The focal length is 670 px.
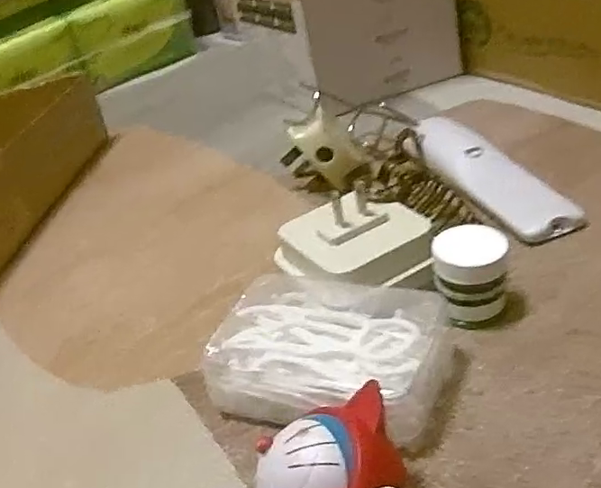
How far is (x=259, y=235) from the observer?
0.37 m

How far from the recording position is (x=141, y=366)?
0.965 ft

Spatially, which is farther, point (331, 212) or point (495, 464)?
point (331, 212)

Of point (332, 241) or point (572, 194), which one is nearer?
point (332, 241)

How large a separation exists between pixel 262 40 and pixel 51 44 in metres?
0.27

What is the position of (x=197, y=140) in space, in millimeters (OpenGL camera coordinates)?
(-79, 80, -511)

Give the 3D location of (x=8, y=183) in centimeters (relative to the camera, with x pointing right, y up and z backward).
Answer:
(-19.3, 4.6, -41.8)

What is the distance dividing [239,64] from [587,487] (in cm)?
56.6

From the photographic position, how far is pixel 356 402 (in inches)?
7.82

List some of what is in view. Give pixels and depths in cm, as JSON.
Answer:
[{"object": "white charger block", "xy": [346, 244], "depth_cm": 29.2}, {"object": "white remote-like bar", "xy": [499, 176], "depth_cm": 35.3}, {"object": "small striped jar", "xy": [472, 275], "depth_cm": 25.9}]

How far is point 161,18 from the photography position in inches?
28.00

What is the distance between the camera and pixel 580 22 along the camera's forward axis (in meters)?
0.41

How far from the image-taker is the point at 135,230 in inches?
16.05

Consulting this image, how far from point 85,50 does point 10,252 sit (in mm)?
342

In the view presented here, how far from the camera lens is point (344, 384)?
0.751 feet

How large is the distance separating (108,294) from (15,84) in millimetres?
405

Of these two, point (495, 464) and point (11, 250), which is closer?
point (495, 464)

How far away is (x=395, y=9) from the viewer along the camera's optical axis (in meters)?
0.48
